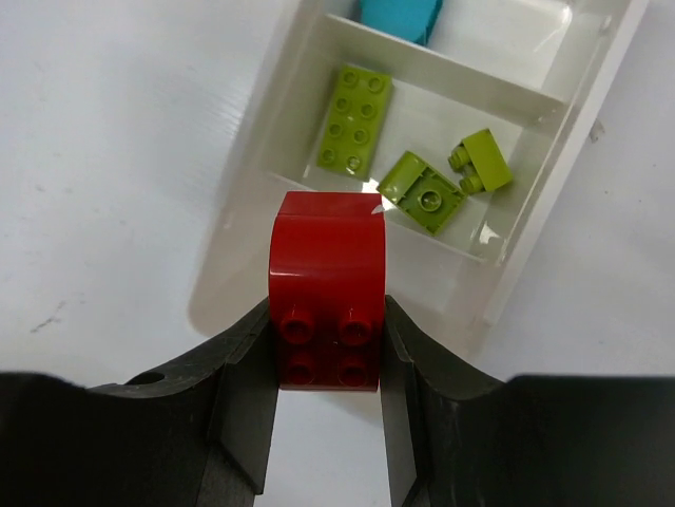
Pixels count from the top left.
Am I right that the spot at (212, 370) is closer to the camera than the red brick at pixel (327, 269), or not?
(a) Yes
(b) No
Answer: (a) Yes
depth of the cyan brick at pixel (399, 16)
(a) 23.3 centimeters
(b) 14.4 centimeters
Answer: (a) 23.3 centimeters
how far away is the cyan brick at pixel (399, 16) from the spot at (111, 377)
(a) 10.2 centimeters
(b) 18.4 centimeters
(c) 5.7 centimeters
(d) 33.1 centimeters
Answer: (d) 33.1 centimeters
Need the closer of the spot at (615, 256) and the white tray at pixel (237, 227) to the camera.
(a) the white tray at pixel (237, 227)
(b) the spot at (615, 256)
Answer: (a) the white tray at pixel (237, 227)
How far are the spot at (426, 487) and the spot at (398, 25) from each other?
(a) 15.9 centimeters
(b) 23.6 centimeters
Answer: (b) 23.6 centimeters
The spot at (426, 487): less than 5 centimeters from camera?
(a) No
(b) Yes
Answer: (a) No
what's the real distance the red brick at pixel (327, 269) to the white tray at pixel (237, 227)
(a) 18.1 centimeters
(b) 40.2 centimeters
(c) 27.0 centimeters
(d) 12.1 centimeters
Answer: (d) 12.1 centimeters
